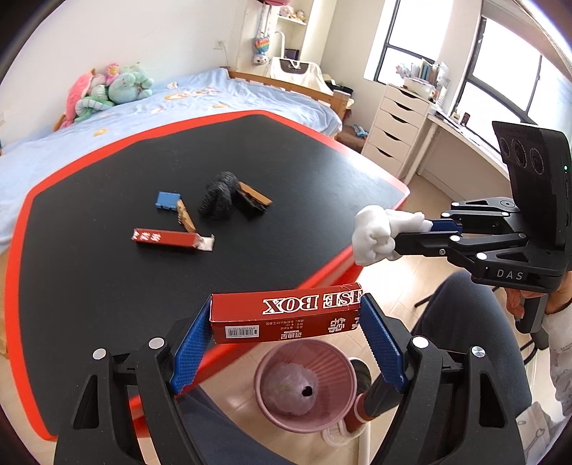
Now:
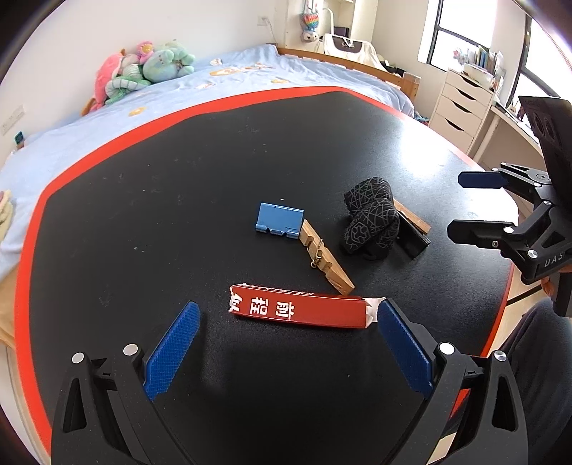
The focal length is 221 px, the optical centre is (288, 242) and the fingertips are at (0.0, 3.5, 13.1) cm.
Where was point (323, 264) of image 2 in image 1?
[182, 220]
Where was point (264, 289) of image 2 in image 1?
[149, 229]
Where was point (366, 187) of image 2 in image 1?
[216, 178]
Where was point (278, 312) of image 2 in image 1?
[153, 238]
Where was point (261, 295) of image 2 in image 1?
[146, 231]
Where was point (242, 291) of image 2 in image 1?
[139, 231]
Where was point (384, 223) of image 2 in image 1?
[214, 194]
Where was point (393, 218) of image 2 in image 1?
[217, 190]
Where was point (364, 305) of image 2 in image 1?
[194, 236]
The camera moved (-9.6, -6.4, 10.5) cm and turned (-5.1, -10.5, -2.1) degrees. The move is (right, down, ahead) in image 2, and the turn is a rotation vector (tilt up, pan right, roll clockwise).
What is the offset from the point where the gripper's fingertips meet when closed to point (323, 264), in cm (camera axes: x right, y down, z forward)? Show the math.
Same point in image 1: (182, 220)
Lens distortion: too large to triangulate
Depth ≈ 13.8 cm
Right of the camera = (x - centre x) * depth / focal length = (323 - 288) * 13.8 / 221 = 2.2 cm
Down from the camera = (y - centre y) * depth / focal length = (264 - 242) * 13.8 / 221 = 1.4 cm
From the fingertips = (right, down, depth) - fingertips = (2.2, 1.4, 13.8) - (0.0, 3.5, 13.1) = (2.2, -2.1, 0.7) cm
Between the fingers? no
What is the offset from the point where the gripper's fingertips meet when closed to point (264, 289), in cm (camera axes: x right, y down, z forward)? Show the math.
Same point in image 1: (149, 229)
Lens distortion: noticeable, but triangulation still works here
With the camera's turn undone = (149, 229) rotated by (5.1, 10.5, 2.1) degrees = (200, 207)
Disparity in y = 207 - 289 = -82 px
Pixels from centre = 207 - 242 = -35 px
Depth = (focal length * move down - pixels from centre * move ahead) / disparity = (221 * (-6.4) - (-35) * 10.5) / (-82) = (-1414.4 - (-367.5)) / (-82) = -1046.9 / (-82) = 12.8 cm
Right of the camera = (x - centre x) * depth / focal length = (264 - 288) * 12.8 / 221 = -1.4 cm
Down from the camera = (y - centre y) * depth / focal length = (289 - 242) * 12.8 / 221 = 2.7 cm
From the fingertips = (right, down, depth) - fingertips = (-1.4, 2.7, 12.8) - (0.0, 3.5, 13.1) = (-1.4, -0.8, -0.3) cm
Between the fingers? yes
